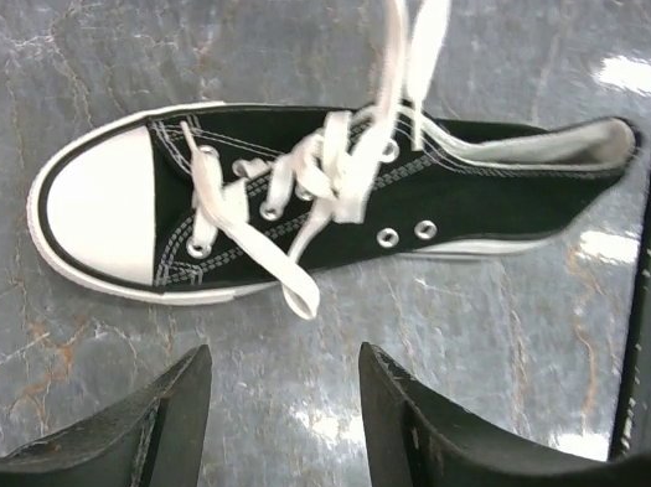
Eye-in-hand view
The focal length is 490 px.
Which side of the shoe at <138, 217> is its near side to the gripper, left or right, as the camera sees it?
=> right
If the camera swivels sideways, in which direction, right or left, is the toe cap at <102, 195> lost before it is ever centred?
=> right
